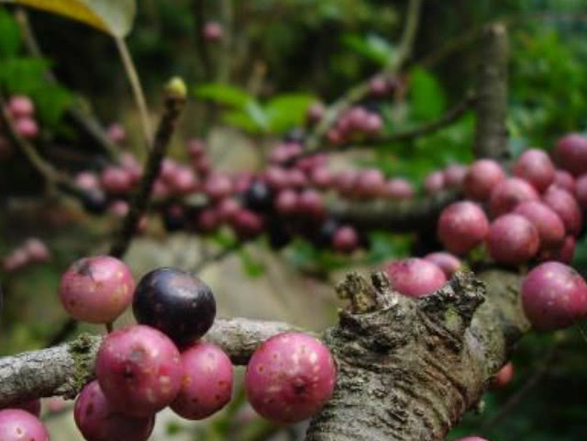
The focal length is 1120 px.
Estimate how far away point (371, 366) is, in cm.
15.6
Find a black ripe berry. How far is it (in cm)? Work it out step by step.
Location: (174, 304)
Edges: (137, 285), (212, 322)
Apparent size = √((212 - 137)² + (322 - 285)²) = 84 px
True size ≈ 1.1 cm
Depth = focal length · true size / apparent size = 1120 · 1.1 / 84 = 14.7 cm
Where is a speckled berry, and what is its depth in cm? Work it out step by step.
Location: (138, 370)
Edges: (124, 328), (153, 413)
Apparent size = √((153 - 124)² + (413 - 328)²) = 90 px
True size ≈ 1.2 cm
Depth = focal length · true size / apparent size = 1120 · 1.2 / 90 = 14.9 cm
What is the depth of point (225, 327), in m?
0.16
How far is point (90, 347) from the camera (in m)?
0.15
